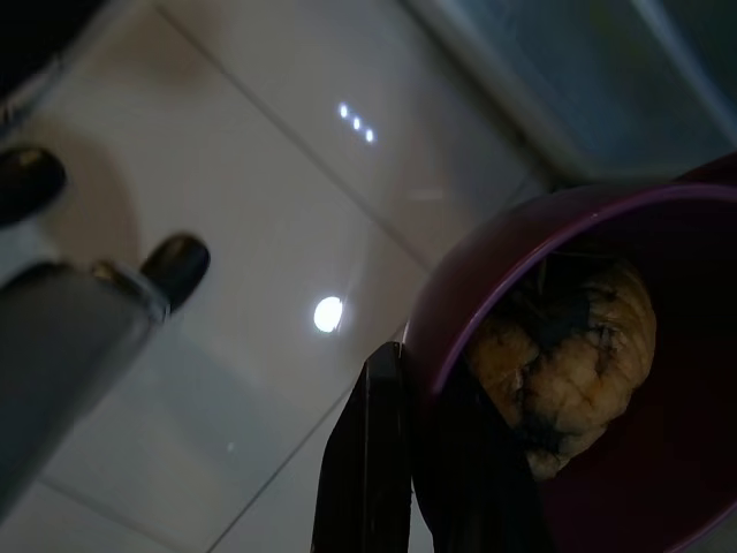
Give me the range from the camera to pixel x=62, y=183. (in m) The depth is 0.564 m.
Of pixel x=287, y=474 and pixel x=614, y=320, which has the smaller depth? Going with pixel x=614, y=320.
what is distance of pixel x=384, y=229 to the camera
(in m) Pixel x=384, y=229 sits about 0.690 m away.
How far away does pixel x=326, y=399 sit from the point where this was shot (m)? Around 0.701 m.
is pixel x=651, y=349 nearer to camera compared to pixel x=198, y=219 Yep
